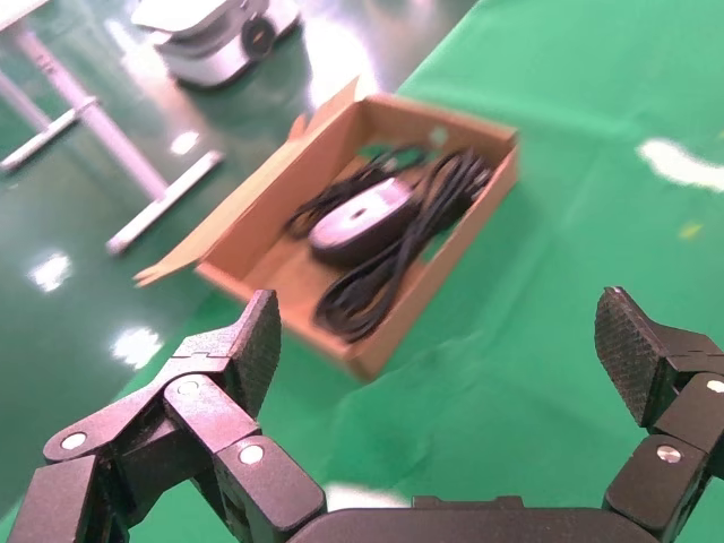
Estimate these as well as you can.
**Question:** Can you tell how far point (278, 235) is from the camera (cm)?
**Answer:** around 48.5 centimetres

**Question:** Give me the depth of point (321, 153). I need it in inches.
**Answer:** around 19.6 inches

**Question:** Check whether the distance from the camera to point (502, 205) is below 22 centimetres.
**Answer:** no

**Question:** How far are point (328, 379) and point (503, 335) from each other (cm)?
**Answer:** around 14.1 centimetres

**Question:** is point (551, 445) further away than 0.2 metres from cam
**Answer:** yes

